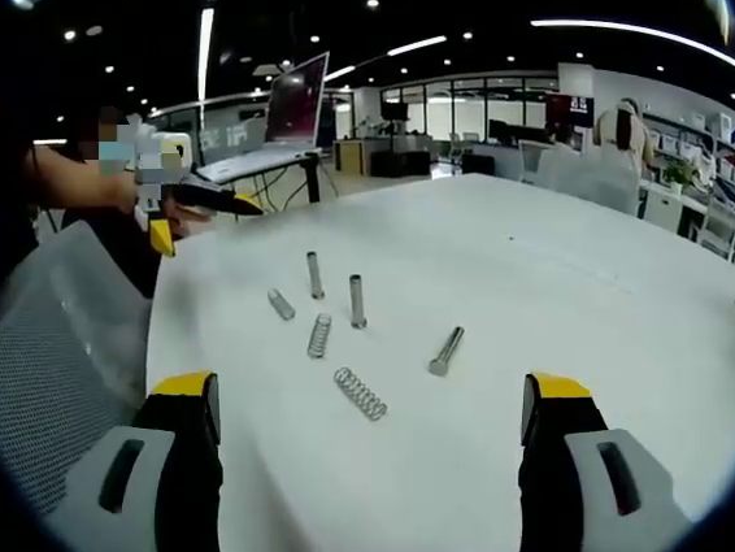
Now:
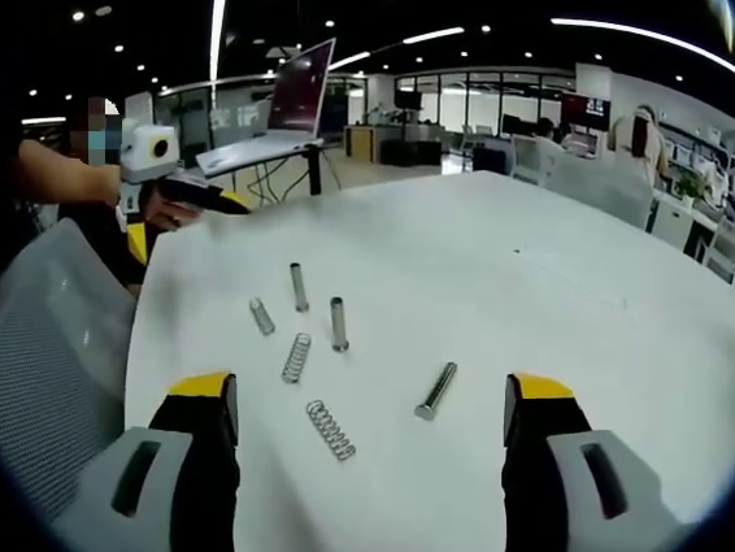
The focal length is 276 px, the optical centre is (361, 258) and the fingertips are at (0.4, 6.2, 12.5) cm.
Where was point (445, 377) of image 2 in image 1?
[454, 339]
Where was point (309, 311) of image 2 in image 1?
[325, 297]
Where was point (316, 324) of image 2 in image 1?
[333, 307]
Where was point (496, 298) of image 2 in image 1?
[496, 278]
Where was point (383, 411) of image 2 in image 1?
[404, 372]
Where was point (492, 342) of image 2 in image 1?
[494, 313]
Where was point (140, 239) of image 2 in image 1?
[166, 233]
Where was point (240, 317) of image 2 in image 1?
[260, 307]
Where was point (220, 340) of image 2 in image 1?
[240, 330]
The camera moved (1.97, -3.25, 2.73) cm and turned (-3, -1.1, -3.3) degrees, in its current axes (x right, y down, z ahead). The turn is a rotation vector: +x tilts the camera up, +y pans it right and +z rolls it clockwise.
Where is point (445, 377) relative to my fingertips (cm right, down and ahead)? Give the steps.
Match in image 1: (454, 339)
Lens distortion: too large to triangulate
Depth by eye ~ 21.5 cm
Right of the camera ~ 7.3 cm
Down from the camera ~ 10.3 cm
From the fingertips = (right, down, depth) - fingertips = (7.3, 10.3, 21.5) - (0.4, 6.2, 12.5) = (6.9, 4.1, 9.0) cm
Is that point where the fingertips would close? no
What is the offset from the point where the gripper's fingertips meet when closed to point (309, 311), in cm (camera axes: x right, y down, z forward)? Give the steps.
Match in image 1: (325, 297)
Lens distortion: small
With the camera's turn undone = (325, 297) rotated by (3, 1.1, 3.3) degrees = (329, 280)
Shift in y = 280 - 311 = -31 px
Pixels from centre = 280 - 258 = 22 px
Depth = (focal length * move down - pixels from centre * move ahead) / shift = (276 * (-3.25) - 22 * 2.73) / (-31) = (-897 - 60.06) / (-31) = -957.06 / (-31) = 30.9 cm
Right of the camera ~ -6.0 cm
Down from the camera ~ 6.1 cm
From the fingertips = (right, down, depth) - fingertips = (-6.0, 6.1, 30.9) - (0.4, 6.2, 12.5) = (-6.4, -0.1, 18.4) cm
Is that point where the fingertips would close? no
